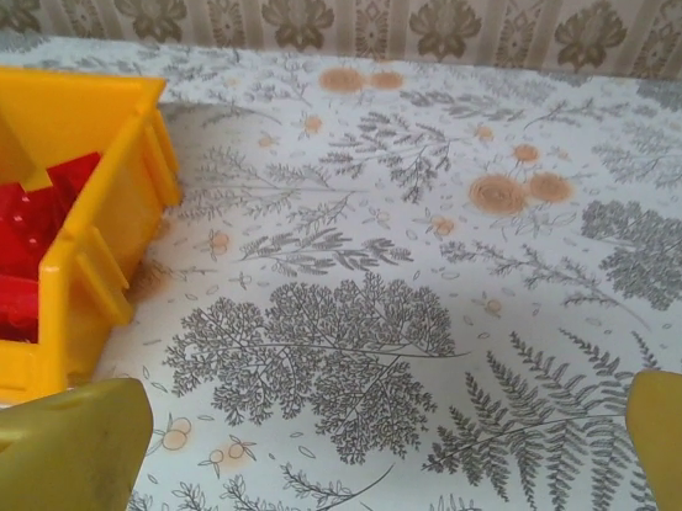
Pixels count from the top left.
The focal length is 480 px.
<question>Left or right of the gripper: the orange bin near (47, 117)?</question>
<answer>left</answer>
<question>How much reach is still needed along the approach axis to get level with the orange bin near (47, 117)?</question>
<answer>226 mm</answer>
